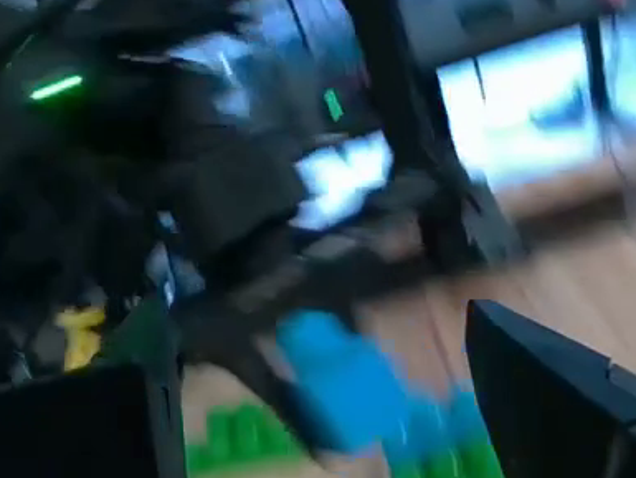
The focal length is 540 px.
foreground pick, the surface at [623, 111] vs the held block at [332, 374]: held block at [332, 374]
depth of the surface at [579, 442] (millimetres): 70
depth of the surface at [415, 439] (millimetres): 434
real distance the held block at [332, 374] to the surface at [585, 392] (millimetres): 150
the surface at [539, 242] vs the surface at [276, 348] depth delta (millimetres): 403
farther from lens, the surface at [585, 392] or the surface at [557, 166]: surface at [557, 166]
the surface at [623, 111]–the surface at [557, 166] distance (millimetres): 2044
